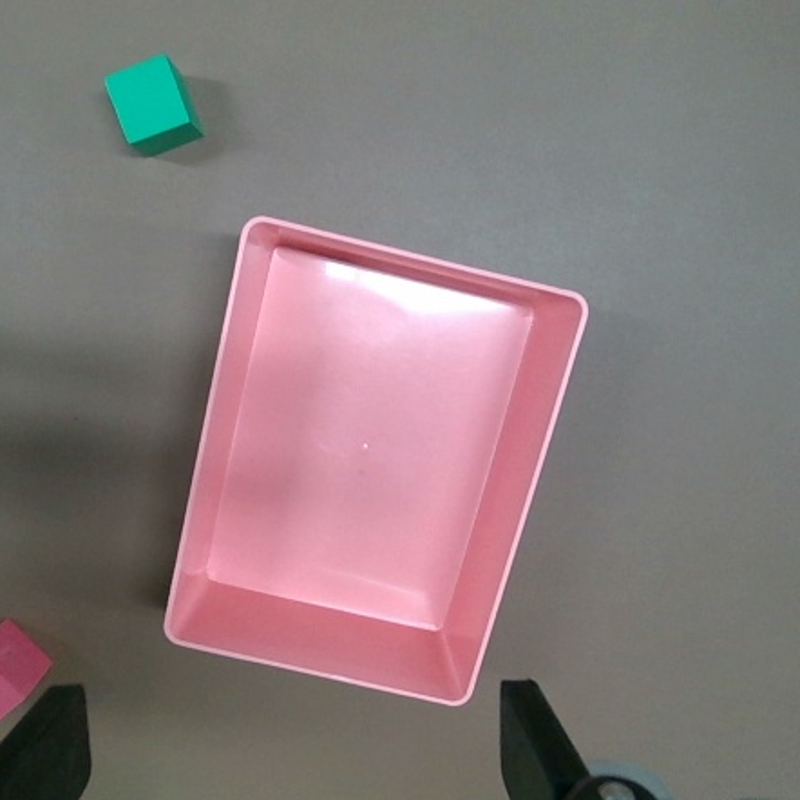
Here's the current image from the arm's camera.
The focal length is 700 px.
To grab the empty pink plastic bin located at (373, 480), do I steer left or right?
right

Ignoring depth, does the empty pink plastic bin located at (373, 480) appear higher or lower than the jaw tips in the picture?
higher

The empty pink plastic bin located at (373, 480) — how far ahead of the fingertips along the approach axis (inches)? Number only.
17.2

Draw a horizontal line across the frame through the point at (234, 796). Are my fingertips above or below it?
above

